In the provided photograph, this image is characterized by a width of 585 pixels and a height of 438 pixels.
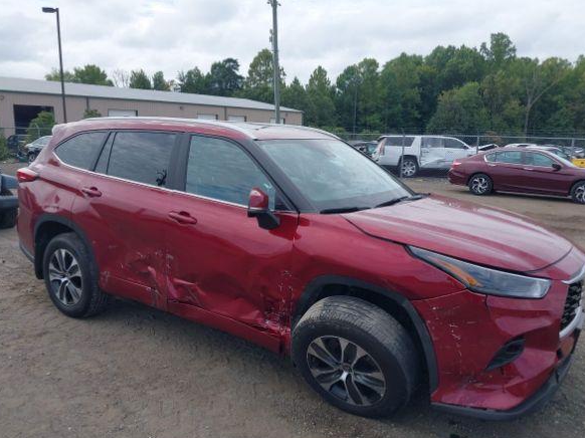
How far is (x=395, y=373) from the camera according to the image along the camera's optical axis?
2773 mm

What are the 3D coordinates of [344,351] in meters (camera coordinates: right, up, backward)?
(0.31, -0.79, -2.97)

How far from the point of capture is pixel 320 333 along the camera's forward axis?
2.96m

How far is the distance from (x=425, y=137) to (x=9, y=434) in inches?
715

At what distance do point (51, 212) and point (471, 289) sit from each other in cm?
365

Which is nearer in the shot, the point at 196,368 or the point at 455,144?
the point at 196,368

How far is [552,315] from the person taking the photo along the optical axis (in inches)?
103

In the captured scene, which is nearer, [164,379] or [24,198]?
[164,379]

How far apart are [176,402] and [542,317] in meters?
2.26

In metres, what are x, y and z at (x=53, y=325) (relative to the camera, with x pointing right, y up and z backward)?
(-2.09, -0.94, -4.41)

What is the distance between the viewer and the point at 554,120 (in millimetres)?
75987

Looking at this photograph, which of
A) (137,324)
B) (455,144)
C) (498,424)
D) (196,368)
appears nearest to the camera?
(498,424)

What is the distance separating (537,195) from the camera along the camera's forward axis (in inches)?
543

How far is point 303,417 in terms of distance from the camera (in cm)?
309

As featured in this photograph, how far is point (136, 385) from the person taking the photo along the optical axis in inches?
136

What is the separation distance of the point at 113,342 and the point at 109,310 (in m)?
0.72

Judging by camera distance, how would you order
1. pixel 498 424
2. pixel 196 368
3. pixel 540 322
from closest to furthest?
pixel 540 322
pixel 498 424
pixel 196 368

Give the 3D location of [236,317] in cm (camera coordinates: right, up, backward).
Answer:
(-38, -68, -341)

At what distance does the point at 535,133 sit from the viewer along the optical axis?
215ft

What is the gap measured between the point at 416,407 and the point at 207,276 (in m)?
1.64

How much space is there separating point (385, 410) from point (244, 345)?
4.90 ft

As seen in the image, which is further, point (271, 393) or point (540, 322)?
point (271, 393)

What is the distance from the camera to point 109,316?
15.2ft
